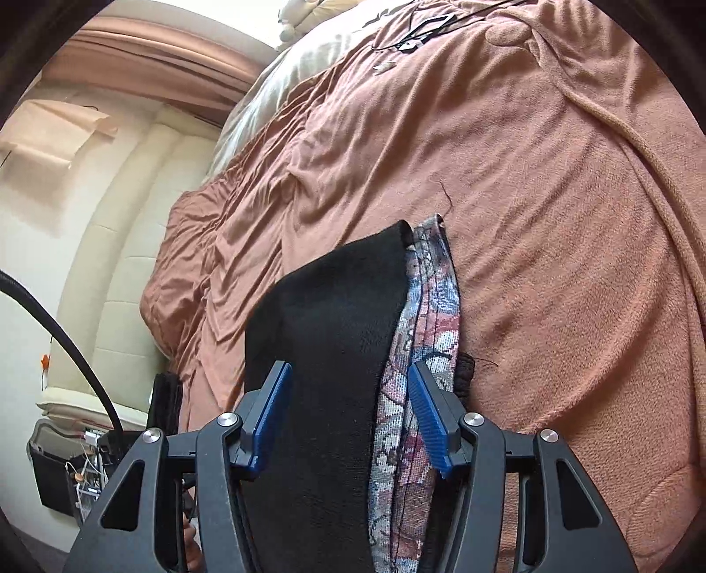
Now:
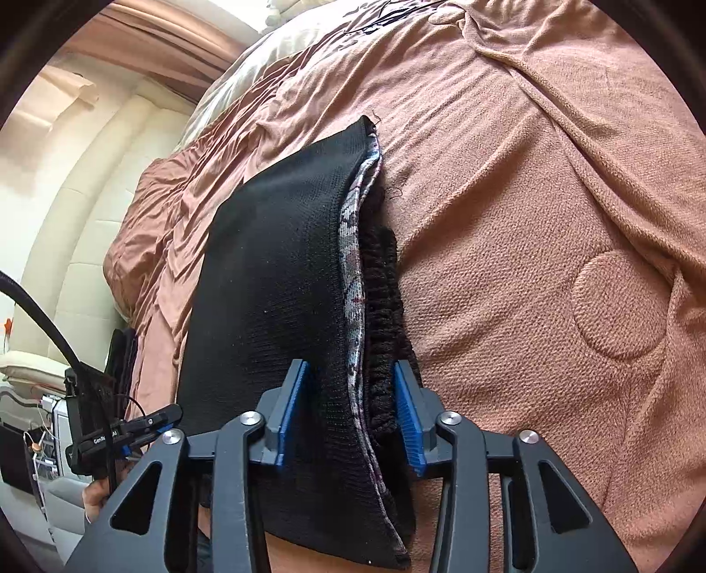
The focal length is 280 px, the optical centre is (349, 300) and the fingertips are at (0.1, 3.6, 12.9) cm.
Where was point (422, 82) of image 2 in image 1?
[503, 142]
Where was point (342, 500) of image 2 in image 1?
out of view
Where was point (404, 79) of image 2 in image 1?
[475, 133]
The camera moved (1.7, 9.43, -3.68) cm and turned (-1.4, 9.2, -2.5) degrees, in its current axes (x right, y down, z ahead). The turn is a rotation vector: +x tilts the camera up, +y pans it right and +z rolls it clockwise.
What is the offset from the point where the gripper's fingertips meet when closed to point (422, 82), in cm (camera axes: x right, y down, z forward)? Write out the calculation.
In image 1: (503, 142)
Lens distortion: too large to triangulate
Estimated depth ≈ 17.2 cm
Right of the camera ≈ 6.0 cm
Down from the camera ≈ -18.1 cm
Offset = (right, down, depth) − fingertips = (6.0, -18.1, 17.2) − (0.1, 3.6, 12.9) = (5.9, -21.7, 4.3) cm
Is that point where the fingertips would close? no
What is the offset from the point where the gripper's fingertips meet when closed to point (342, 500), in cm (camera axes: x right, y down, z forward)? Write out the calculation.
In image 1: out of view, so can't triangulate
Estimated depth ≈ 11.3 cm
Right of the camera ≈ -0.4 cm
Down from the camera ≈ 9.9 cm
Offset = (right, down, depth) − fingertips = (-0.4, 9.9, 11.3) − (0.1, 3.6, 12.9) = (-0.5, 6.3, -1.6) cm
Is that point where the fingertips would close? no
